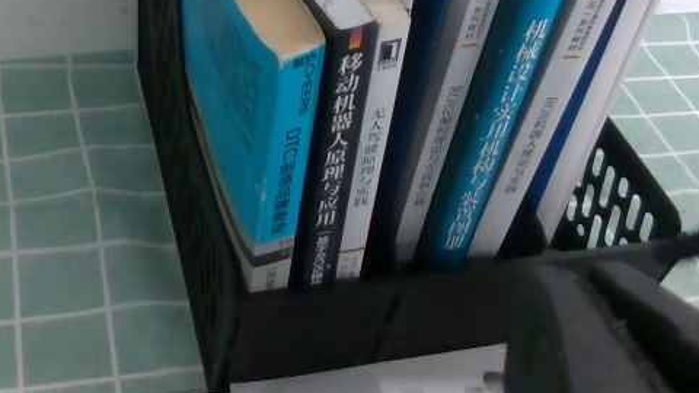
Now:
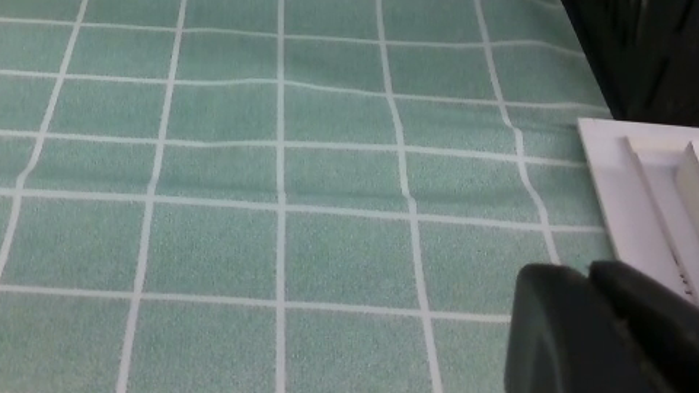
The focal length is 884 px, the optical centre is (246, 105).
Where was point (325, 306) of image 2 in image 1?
out of view
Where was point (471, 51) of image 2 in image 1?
[95, 318]
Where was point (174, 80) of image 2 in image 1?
out of view
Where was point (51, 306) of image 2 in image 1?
out of view
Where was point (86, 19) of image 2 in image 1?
out of view
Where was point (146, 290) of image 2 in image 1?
out of view
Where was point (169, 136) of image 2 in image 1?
out of view
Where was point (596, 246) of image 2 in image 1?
out of view
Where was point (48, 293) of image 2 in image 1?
out of view
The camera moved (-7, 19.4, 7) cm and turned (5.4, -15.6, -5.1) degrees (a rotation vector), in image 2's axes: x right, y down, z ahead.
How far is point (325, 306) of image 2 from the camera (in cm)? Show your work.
Match in image 1: out of view, so can't triangulate
Estimated depth ~ 31.1 cm
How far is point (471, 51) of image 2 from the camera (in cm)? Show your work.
Match in image 1: (95, 318)
Lens distortion: small
Corrected for the turn = (95, 318) rotated by (-5.4, 15.6, 5.1) degrees = (314, 402)
Shift in y = 402 - 51 = 351 px
Pixels from centre = 402 - 105 = 297 px
Depth = (focal length * move down - pixels from centre * move ahead) / shift = (884 * 19.4 - 297 * 7) / 351 = (17149.6 - 2079) / 351 = 15070.6 / 351 = 42.9 cm
